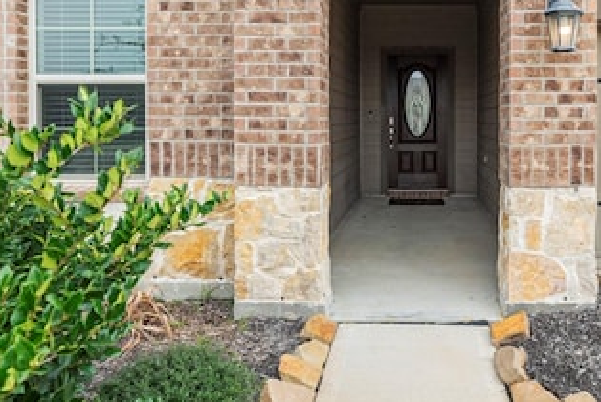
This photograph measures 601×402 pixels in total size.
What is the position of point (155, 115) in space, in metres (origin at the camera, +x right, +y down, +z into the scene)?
(-0.96, -0.61, 4.09)

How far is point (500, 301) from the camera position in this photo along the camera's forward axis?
3629 mm

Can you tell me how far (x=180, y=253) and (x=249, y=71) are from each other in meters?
1.41

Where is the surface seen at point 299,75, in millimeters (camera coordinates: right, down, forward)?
(3, -795, 3542)

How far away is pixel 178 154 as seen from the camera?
4102 mm

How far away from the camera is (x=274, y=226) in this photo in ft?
12.3

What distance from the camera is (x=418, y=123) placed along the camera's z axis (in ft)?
27.2

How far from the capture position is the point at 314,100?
140 inches

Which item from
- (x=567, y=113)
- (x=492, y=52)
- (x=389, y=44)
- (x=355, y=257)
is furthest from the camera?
(x=389, y=44)

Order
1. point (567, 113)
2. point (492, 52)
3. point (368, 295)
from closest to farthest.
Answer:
point (567, 113), point (368, 295), point (492, 52)

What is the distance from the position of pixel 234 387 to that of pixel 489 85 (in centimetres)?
488

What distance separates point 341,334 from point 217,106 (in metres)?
1.72

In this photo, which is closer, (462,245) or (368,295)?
(368,295)

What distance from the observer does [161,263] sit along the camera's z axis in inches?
168

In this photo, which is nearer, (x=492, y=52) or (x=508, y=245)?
(x=508, y=245)

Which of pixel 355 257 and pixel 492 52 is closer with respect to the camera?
pixel 355 257

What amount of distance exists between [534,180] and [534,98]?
1.70 ft

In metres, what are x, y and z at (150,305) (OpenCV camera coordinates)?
(-0.91, 0.63, 4.00)

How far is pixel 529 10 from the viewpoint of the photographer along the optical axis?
10.4 ft

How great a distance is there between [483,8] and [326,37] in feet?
13.8

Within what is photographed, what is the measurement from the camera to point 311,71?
11.6 ft

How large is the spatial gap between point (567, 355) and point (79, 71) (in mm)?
3719

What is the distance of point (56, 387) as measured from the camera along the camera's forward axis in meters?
1.74
